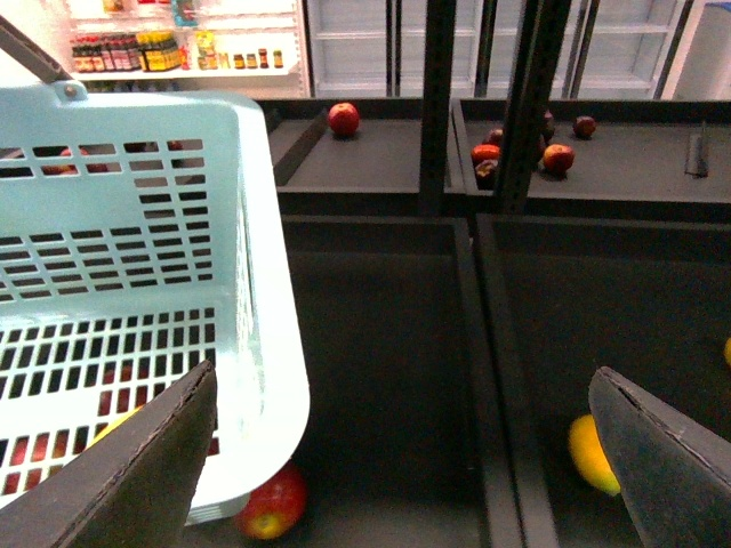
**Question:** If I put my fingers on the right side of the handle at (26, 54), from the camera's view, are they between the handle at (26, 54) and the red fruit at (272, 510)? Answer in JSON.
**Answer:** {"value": "yes"}

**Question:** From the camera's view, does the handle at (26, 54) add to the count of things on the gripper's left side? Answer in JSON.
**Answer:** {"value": "yes"}

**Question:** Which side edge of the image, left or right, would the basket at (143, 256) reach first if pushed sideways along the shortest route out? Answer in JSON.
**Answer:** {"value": "left"}

